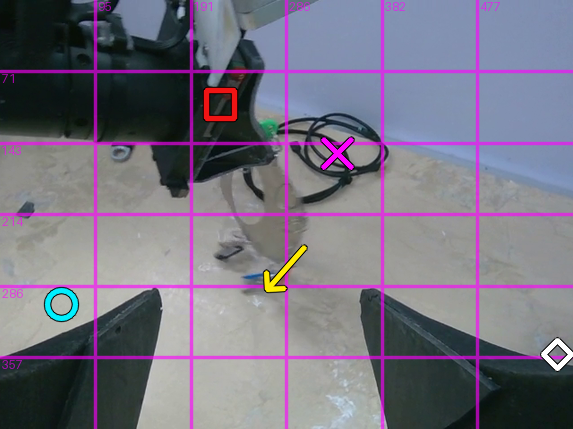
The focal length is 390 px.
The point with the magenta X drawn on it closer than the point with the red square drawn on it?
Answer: no
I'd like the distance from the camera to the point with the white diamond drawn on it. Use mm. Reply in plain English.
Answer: Maybe 465 millimeters.
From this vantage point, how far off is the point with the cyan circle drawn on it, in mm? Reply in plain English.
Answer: The depth is 478 millimeters.
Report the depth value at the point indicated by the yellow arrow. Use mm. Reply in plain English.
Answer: Somewhere near 503 millimeters.
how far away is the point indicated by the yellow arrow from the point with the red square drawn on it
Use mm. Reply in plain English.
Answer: They're about 339 millimeters apart.
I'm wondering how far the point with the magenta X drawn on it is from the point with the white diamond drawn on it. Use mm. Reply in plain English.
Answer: About 400 millimeters.
